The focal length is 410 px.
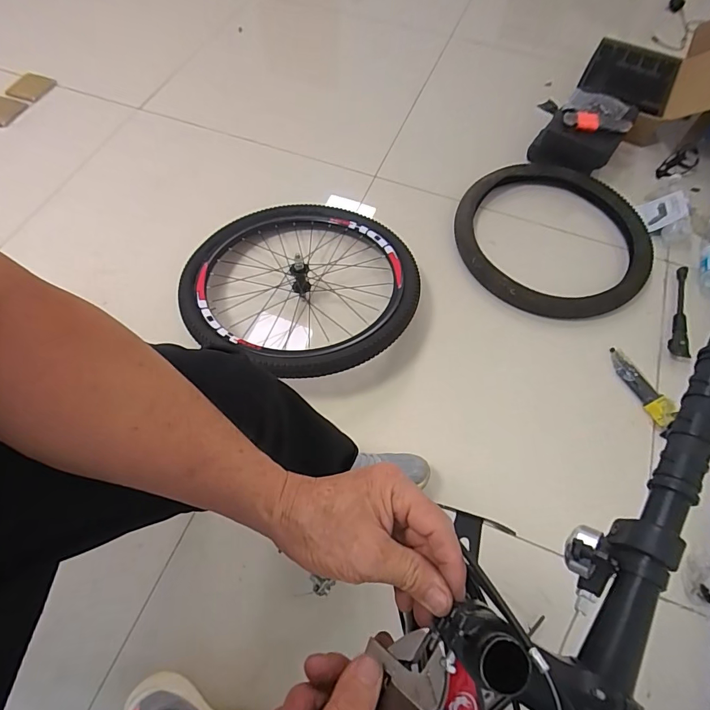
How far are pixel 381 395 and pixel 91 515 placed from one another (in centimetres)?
63.4

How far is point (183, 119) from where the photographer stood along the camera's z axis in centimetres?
132.1

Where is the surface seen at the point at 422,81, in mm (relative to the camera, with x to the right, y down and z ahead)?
(271, -1102, 1713)

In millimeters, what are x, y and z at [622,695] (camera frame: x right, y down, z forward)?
(144, 184, 221)

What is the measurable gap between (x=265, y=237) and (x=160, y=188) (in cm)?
57.2

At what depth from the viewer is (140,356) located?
0.27 meters

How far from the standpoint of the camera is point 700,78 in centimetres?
121.7

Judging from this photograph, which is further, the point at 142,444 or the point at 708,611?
the point at 708,611

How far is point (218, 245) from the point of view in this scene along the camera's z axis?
1.02m

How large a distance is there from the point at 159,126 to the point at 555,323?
1319mm

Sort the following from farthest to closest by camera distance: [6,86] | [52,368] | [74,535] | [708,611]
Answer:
[6,86], [708,611], [74,535], [52,368]

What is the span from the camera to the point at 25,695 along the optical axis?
24.65 inches

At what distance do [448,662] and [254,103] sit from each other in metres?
1.98

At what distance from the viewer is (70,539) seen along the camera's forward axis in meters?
0.33

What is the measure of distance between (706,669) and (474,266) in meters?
0.85

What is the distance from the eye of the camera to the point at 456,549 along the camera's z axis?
10.26 inches

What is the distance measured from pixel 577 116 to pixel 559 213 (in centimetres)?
23.6

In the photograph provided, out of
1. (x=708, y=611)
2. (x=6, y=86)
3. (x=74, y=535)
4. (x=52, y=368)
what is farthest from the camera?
(x=6, y=86)

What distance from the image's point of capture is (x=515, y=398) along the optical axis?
0.93 m

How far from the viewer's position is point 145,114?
131.8 centimetres

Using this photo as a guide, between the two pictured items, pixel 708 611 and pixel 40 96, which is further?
pixel 40 96

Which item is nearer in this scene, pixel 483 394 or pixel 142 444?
pixel 142 444

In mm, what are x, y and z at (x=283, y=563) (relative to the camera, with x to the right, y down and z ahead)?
(-129, 380, 737)
